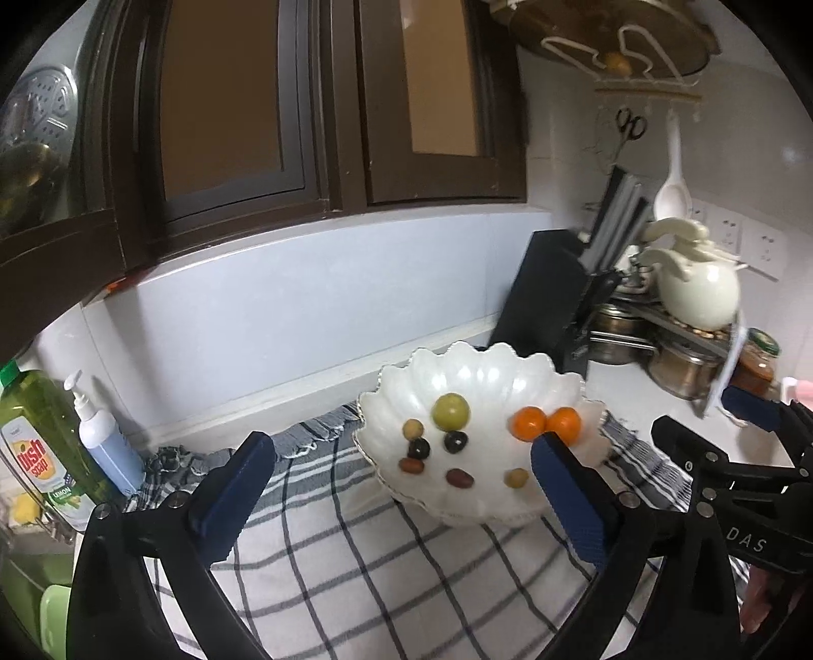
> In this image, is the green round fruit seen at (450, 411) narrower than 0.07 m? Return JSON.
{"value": true}
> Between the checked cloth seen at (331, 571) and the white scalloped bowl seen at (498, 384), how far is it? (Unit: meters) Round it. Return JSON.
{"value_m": 0.32}
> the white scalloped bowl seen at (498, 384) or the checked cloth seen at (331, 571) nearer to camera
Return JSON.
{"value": "checked cloth"}
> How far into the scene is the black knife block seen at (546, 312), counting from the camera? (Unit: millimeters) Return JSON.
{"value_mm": 392}
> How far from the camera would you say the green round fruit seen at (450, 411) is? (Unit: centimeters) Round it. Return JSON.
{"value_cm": 36}
